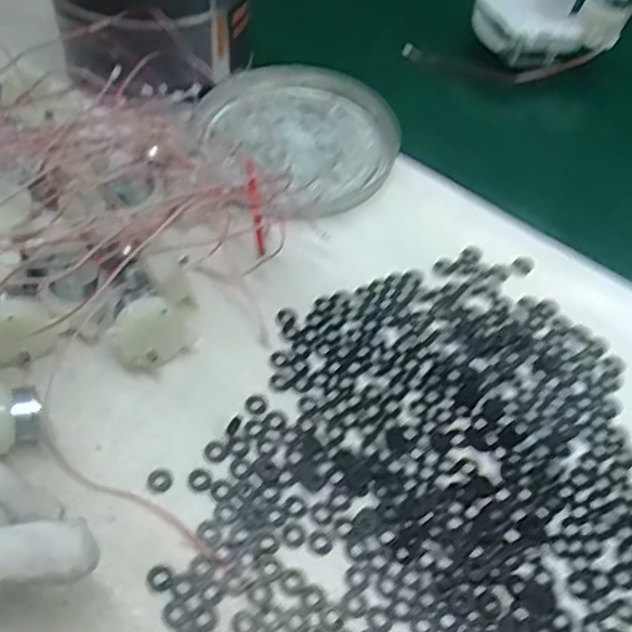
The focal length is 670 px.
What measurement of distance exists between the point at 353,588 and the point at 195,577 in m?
0.064

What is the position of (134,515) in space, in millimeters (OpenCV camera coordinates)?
(-77, 85, 286)

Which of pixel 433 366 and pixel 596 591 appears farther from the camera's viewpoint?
pixel 433 366

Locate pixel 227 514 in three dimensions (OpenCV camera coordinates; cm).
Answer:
(-3.8, 8.5, 28.6)

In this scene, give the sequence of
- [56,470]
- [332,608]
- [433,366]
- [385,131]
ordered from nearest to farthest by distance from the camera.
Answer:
[332,608], [56,470], [433,366], [385,131]

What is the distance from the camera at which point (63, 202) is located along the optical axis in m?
0.338

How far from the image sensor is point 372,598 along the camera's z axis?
0.271m

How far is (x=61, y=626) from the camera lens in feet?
0.838

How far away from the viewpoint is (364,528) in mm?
286

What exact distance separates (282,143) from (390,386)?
0.184 meters

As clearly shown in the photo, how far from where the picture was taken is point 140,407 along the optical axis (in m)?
0.317

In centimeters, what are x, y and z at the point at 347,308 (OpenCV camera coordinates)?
(1.7, -0.4, 35.8)

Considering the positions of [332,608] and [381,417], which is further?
[381,417]

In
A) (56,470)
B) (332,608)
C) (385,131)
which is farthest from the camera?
(385,131)

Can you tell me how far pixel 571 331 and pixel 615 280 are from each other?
5.0cm

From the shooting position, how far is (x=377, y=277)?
0.370 m

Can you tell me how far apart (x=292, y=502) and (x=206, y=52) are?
0.939 ft

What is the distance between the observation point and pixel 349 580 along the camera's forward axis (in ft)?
0.901

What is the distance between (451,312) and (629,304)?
3.97 inches

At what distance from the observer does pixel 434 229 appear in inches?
15.48

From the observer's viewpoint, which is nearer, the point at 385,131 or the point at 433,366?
the point at 433,366

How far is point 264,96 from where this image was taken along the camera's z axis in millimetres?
456

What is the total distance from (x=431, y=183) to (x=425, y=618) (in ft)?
0.835
